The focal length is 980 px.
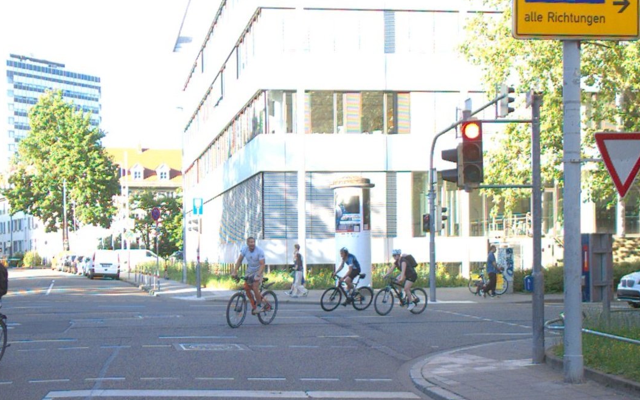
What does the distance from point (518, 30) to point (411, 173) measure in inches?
1485

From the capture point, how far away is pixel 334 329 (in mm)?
19933

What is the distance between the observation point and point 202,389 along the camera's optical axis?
11324mm

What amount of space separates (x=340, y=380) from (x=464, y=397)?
7.20ft

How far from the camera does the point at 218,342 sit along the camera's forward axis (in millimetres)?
17114

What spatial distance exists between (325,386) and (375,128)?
41634 millimetres

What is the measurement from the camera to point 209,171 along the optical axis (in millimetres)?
71678

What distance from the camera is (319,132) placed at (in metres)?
52.7

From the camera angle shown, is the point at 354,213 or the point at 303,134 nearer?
the point at 354,213

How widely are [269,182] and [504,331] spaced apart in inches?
1120

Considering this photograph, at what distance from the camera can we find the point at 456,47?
136 ft

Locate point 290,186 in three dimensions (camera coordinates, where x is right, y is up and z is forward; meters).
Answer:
(-1.44, 0.61, 47.44)

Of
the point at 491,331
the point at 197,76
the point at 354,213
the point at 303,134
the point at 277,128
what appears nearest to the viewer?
the point at 491,331

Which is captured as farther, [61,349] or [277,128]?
[277,128]

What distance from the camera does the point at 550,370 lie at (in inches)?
496

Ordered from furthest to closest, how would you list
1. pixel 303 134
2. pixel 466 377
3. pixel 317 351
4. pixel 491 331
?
1. pixel 303 134
2. pixel 491 331
3. pixel 317 351
4. pixel 466 377

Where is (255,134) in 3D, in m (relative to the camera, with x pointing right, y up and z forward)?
(-3.23, 3.12, 49.51)

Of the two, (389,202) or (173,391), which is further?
(389,202)

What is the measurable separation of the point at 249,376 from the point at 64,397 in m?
2.75

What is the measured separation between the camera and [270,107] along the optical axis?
52234 mm

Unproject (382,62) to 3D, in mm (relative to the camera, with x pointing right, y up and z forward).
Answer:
(3022, 6336, 48644)

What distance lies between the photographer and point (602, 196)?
41.9 meters

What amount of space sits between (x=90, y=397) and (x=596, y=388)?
554cm
